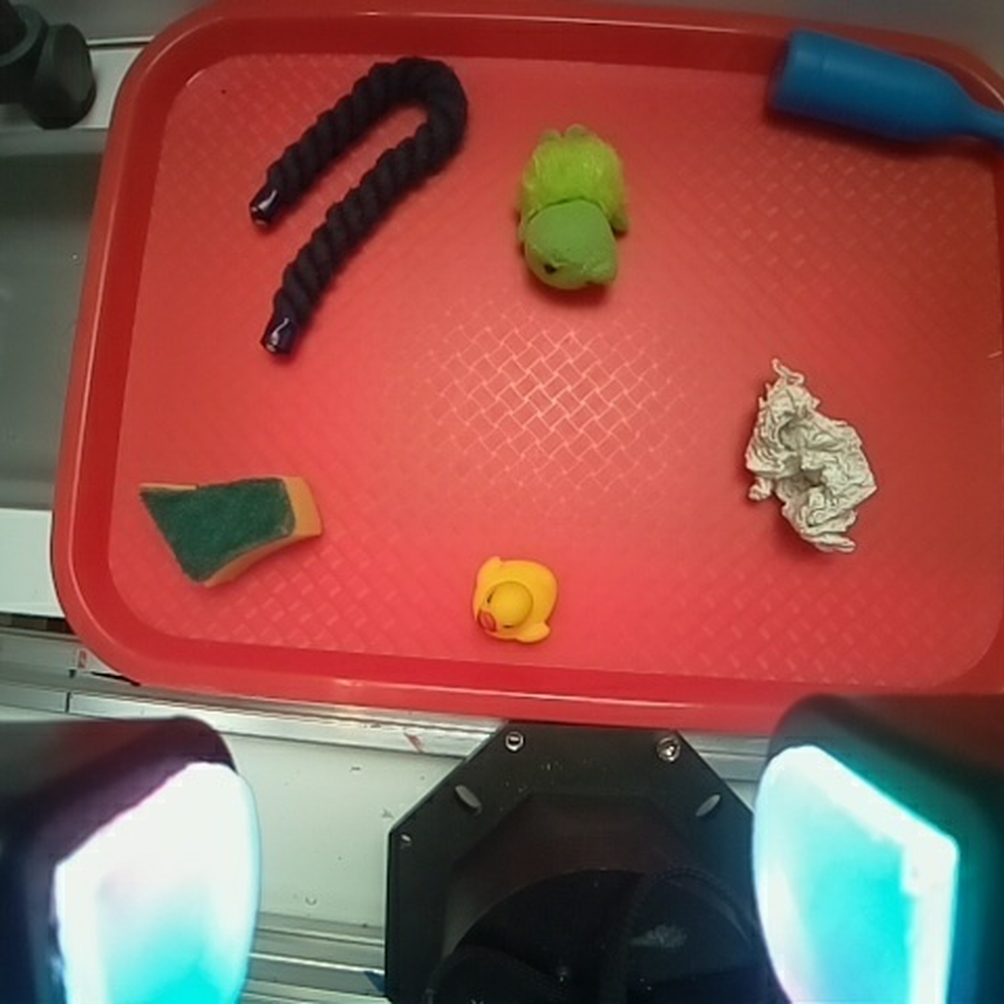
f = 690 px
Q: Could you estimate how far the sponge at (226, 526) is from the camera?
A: 0.262 meters.
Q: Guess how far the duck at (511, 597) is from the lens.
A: 0.261 meters.
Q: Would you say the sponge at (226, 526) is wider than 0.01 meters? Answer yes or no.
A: Yes.
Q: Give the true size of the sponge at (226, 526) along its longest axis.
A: 0.061 meters.
